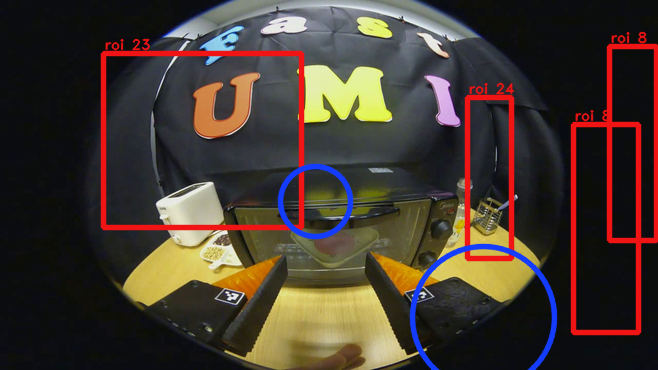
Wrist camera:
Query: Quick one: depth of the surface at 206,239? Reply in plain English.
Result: Estimated at 37.7 centimetres.
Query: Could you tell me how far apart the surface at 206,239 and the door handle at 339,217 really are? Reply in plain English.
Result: approx 46.2 centimetres
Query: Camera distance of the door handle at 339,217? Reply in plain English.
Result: Maybe 16.1 centimetres.
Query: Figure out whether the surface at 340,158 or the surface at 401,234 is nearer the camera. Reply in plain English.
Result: The surface at 401,234, I think.
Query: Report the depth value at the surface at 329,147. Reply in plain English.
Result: About 54.2 centimetres.
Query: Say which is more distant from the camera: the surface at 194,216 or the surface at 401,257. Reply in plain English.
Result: The surface at 194,216 is further away.
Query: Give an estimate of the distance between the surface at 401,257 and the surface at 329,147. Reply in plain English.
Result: That's roughly 44.3 centimetres.
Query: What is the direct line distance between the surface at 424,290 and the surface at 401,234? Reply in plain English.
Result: That's roughly 15.0 centimetres.
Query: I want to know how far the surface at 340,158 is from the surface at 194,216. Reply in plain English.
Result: Looks like 51.1 centimetres.
